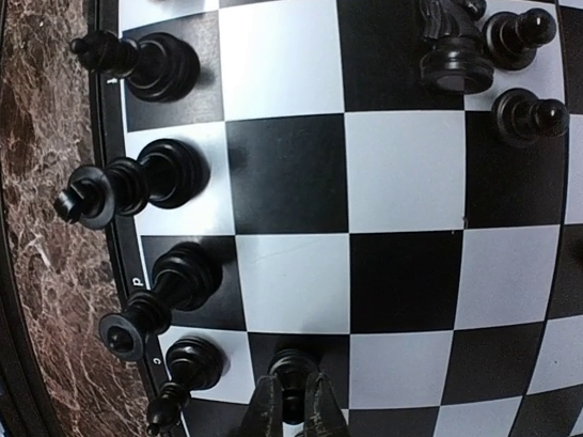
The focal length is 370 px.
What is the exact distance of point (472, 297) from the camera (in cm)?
9.6

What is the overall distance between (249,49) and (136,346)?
7.7 centimetres

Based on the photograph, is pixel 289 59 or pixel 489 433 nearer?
pixel 289 59

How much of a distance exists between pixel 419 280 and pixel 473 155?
37 mm

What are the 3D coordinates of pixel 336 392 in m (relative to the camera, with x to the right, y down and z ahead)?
(0.015, 0.057, 0.111)

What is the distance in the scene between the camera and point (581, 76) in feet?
0.246

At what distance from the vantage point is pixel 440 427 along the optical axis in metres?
0.110

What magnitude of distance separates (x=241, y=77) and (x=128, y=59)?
0.100 ft

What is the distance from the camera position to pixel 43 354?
15.5cm

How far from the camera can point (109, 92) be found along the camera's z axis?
3.81 inches

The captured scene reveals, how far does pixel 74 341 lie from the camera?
0.484 feet

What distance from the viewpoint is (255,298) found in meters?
0.106

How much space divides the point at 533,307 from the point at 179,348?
11.2cm

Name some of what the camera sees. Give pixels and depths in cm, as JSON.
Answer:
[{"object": "black pawn", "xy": [293, 369], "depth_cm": 10.3}, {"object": "black knight", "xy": [448, 28], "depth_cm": 7.0}]

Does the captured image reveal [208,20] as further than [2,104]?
No

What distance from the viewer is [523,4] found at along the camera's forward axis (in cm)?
7.3

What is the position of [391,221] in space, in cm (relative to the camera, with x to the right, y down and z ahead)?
(2.6, 0.1, 9.4)
